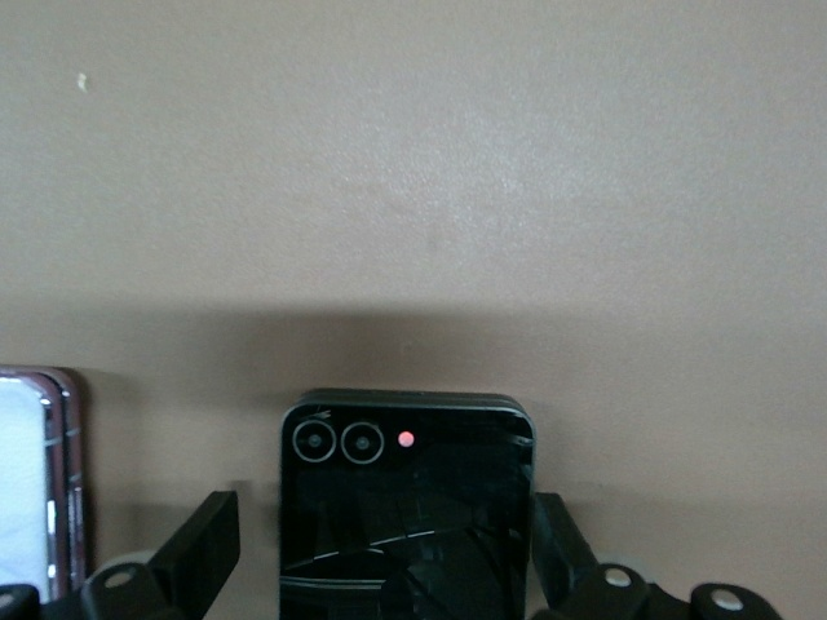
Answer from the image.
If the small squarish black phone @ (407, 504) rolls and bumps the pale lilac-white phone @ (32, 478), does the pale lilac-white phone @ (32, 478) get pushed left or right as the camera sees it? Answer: left
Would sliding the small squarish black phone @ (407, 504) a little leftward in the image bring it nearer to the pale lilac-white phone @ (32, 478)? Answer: yes
